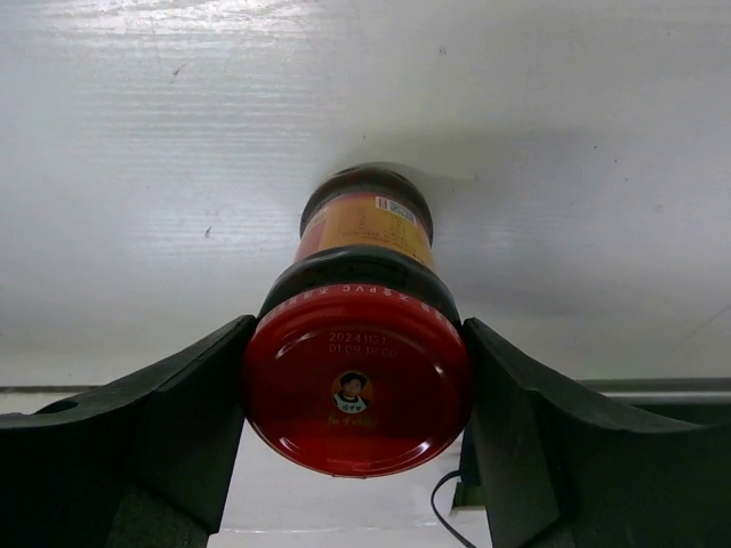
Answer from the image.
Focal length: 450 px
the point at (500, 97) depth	21.1cm
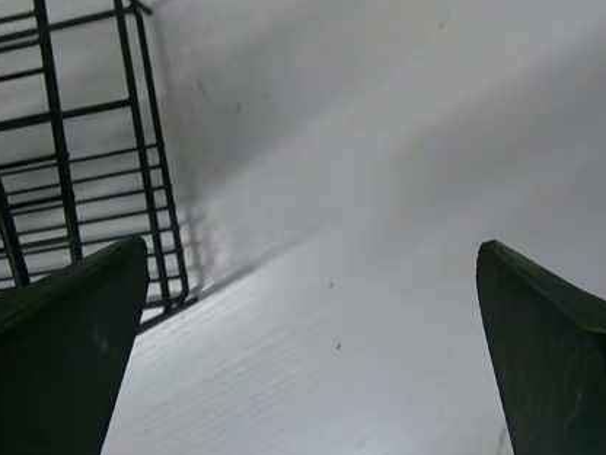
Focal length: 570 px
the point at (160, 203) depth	38.2cm
